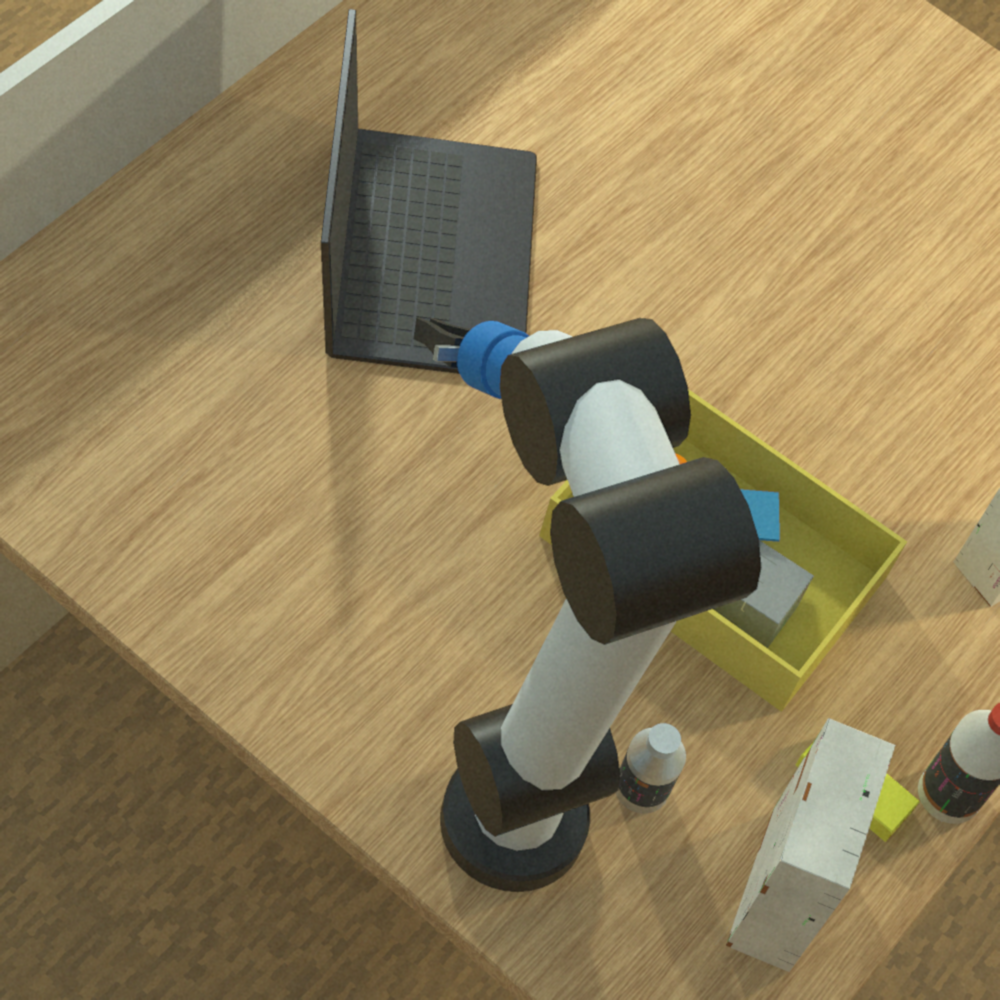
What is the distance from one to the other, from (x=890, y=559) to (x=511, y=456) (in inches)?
15.72

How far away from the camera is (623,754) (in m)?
2.197

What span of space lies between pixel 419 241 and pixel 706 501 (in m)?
0.949

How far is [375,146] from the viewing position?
8.274 ft

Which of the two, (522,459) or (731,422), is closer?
(522,459)

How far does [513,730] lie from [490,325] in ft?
1.117

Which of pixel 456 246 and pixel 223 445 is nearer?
pixel 223 445

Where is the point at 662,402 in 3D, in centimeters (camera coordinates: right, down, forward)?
(12.4, -7.4, 174.1)

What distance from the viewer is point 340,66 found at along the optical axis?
259.1 cm

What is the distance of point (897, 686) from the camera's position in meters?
2.277

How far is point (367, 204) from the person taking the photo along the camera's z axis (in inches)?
97.60

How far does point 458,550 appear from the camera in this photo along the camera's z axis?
2.288 m

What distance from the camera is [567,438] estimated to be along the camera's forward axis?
5.595 feet

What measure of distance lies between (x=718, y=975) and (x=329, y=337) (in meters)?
0.755

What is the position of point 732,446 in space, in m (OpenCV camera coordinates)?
(0.239, -0.055, 2.346)

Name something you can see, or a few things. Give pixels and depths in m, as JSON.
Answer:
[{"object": "bottle", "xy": [651, 768], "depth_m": 2.098}]

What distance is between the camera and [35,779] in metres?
3.038

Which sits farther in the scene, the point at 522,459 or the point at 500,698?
the point at 500,698
